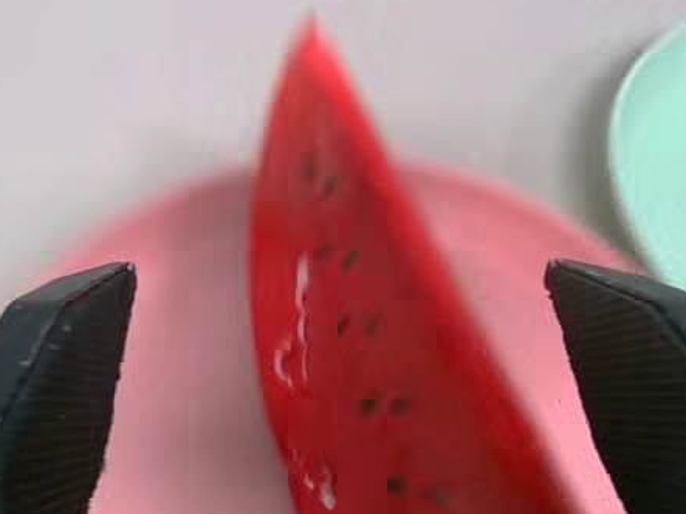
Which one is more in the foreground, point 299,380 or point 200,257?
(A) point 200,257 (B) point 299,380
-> B
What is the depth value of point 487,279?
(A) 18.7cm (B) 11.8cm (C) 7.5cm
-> A
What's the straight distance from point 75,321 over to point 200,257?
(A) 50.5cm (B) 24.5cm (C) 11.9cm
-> C
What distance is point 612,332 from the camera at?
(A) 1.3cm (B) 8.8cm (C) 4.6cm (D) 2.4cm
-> B
